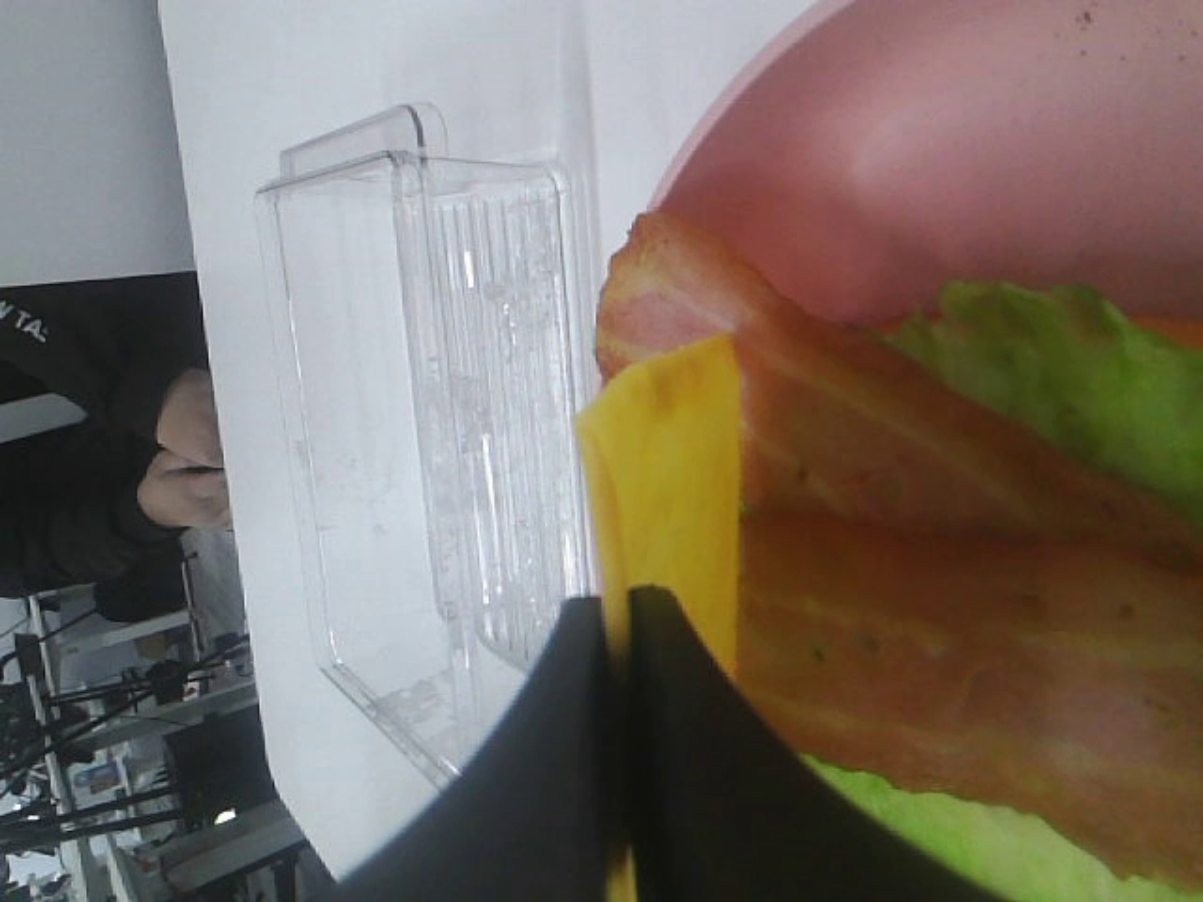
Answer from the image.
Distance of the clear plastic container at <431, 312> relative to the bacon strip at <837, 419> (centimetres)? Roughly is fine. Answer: They're about 21 centimeters apart.
